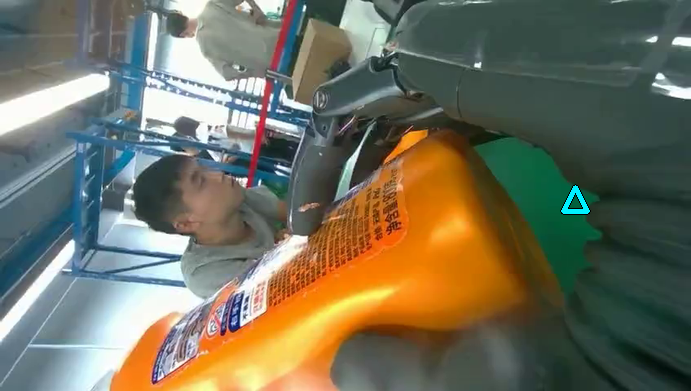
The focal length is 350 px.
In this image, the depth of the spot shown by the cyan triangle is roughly 28 centimeters.
